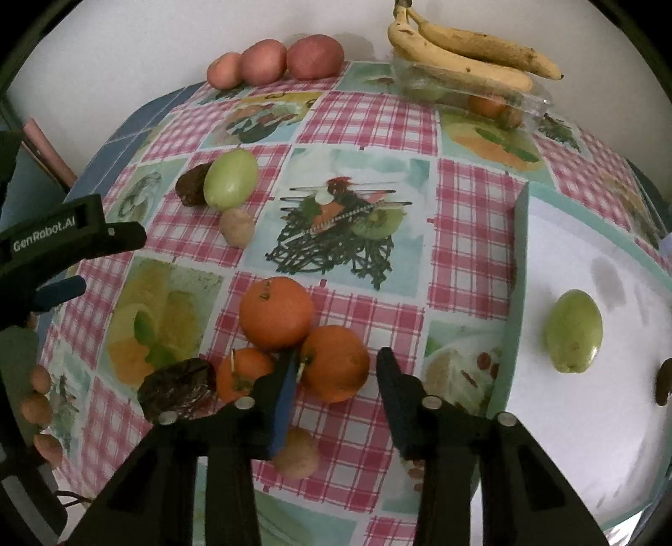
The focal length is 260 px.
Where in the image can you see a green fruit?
(573,331)

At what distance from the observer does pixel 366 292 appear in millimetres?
151

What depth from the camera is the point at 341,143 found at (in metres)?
0.198

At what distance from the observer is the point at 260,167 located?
0.202 m

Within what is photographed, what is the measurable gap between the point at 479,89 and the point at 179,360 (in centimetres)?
34.9

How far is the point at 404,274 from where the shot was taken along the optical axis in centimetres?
15.3

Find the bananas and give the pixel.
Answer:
(464, 50)

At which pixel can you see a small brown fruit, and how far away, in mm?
[298,455], 105 mm

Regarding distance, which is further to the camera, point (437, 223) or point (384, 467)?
point (437, 223)

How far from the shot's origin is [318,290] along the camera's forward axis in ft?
0.510

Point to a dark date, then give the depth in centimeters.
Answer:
(179, 392), 11.7 centimeters

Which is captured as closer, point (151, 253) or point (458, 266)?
point (458, 266)

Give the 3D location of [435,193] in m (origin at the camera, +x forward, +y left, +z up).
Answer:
(0.171, -0.074, 0.070)

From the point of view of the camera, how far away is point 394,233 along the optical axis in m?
0.164

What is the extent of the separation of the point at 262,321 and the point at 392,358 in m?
0.062

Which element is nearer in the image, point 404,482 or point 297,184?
point 404,482

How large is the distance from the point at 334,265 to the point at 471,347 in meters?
0.098

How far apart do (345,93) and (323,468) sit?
354mm

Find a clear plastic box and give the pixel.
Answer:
[474,95]

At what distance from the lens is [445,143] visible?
185 millimetres

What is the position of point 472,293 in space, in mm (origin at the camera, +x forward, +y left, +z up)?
(142, -84, -3)

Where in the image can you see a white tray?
(521,261)

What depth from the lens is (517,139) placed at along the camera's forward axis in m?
0.188
